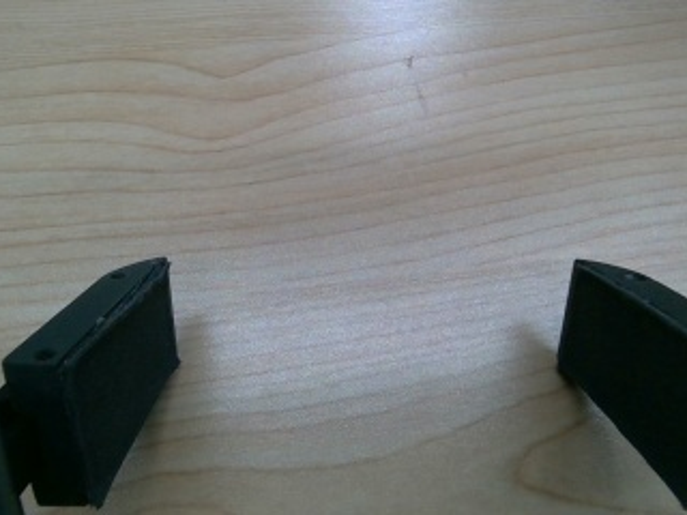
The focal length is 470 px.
the point at [454, 31] depth estimate ... 15.2 cm
est. distance the point at [544, 166] to the point at [342, 438] ... 8.8 cm
camera distance the point at [544, 166] minus the point at [278, 292] ... 2.1 cm
farther item, the point at [342, 438] vs the point at [18, 153] ... the point at [18, 153]
camera depth of the point at [460, 455] ... 9.1 cm
